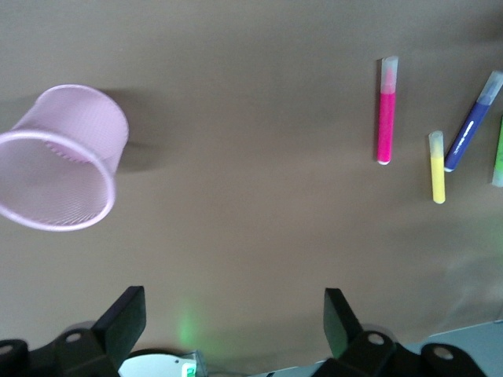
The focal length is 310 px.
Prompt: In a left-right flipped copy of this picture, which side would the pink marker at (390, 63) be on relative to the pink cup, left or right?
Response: left

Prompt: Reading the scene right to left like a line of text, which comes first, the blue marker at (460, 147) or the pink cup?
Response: the blue marker

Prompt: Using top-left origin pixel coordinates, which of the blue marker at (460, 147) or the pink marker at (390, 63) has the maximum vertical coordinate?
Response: the blue marker

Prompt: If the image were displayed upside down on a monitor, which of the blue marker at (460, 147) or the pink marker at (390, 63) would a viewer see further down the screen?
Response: the pink marker

